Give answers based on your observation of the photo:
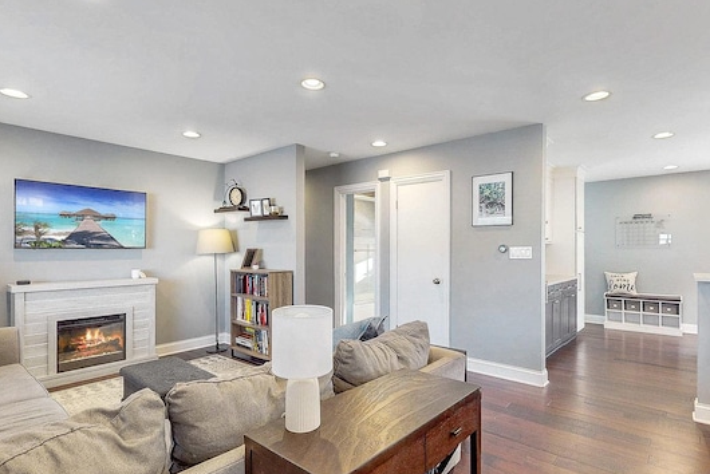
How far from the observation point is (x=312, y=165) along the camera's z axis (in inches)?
213

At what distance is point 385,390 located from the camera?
59.8 inches

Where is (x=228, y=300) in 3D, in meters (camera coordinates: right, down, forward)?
(-1.72, 0.87, 5.22)

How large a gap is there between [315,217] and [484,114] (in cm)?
292

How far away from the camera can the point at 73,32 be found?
2097 mm

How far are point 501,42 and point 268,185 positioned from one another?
3.13 metres

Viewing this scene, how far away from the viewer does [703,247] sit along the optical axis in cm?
565

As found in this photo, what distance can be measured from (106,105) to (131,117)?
11.5 inches

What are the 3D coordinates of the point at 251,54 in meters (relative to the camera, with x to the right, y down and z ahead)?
(-0.61, -1.08, 2.32)

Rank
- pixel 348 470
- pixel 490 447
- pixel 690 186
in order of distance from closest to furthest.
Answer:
pixel 348 470 < pixel 490 447 < pixel 690 186

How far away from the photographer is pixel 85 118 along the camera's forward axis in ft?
11.3

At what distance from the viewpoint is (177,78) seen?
2639 mm

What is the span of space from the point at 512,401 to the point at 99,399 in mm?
3513

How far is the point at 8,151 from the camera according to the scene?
3.65 meters

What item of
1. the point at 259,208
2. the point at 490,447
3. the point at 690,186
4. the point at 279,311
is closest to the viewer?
the point at 279,311

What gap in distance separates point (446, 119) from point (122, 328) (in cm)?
391

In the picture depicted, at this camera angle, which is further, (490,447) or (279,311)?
(490,447)

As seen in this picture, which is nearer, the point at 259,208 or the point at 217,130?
the point at 217,130

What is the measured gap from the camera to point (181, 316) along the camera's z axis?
483 centimetres

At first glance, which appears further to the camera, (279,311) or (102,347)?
(102,347)

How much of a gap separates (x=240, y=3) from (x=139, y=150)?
131 inches

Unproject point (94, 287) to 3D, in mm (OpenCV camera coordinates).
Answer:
(-2604, 505, 3850)

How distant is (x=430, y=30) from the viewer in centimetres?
207
